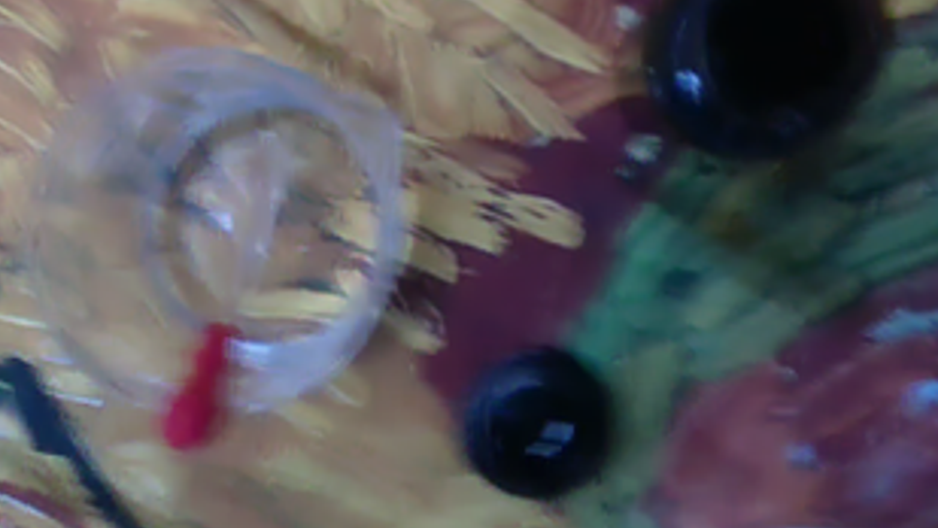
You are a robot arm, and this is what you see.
Viewing this image upside down (turned, not mirrored), which side of the dark bottle at pixel (766, 34) is the small black cap at pixel (538, 408) on, left or right?
right

If the image were flipped left-to-right, on which side of the small black cap at pixel (538, 408) would the dark bottle at pixel (766, 34) be, left or right?
left

